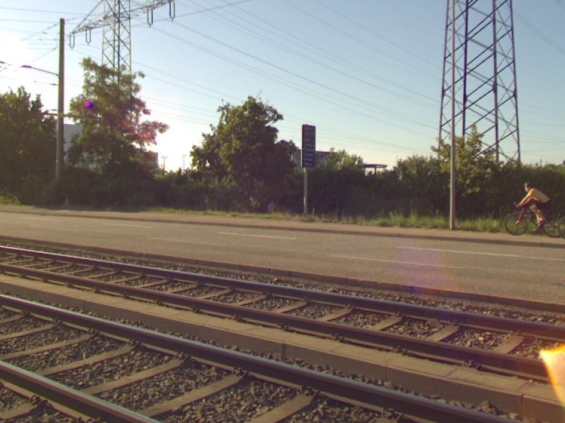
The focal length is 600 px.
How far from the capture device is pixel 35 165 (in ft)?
127

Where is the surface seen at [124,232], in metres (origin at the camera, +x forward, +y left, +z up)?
(18.66, 5.04, -0.65)

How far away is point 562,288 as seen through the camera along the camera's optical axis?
371 inches

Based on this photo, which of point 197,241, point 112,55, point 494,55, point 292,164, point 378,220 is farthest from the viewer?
point 112,55

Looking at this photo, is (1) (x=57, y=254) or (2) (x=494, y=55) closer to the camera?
(1) (x=57, y=254)

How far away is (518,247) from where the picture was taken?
16543 millimetres

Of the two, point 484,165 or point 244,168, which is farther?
point 244,168

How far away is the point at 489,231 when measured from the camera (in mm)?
21067

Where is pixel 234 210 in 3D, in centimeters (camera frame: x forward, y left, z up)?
(2896, 236, 9)

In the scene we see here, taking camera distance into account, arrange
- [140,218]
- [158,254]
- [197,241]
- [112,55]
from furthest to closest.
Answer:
[112,55] → [140,218] → [197,241] → [158,254]

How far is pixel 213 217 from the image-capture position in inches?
1039

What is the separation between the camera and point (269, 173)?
2836cm

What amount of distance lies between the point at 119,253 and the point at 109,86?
25.9 metres

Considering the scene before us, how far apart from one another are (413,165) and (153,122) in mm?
17765

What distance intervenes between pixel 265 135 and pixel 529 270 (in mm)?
17892

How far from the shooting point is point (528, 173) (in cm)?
2481

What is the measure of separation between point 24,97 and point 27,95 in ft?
2.06

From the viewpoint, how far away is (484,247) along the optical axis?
16.3 m

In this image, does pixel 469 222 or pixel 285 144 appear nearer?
pixel 469 222

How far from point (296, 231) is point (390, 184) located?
20.9ft

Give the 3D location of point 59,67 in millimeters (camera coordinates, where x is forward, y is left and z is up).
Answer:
(35367, 13876, 8732)

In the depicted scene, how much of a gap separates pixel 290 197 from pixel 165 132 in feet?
45.5

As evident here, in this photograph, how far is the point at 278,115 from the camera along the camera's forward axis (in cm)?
2892
